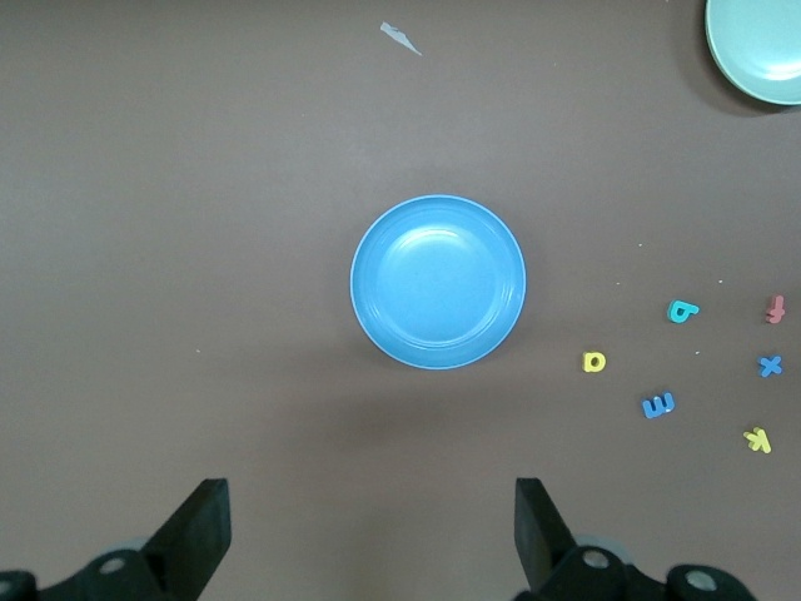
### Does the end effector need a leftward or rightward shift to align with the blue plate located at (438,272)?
right

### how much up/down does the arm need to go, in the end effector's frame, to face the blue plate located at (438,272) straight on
up 66mm

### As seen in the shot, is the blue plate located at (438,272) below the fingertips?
no

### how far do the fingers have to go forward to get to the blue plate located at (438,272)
404mm

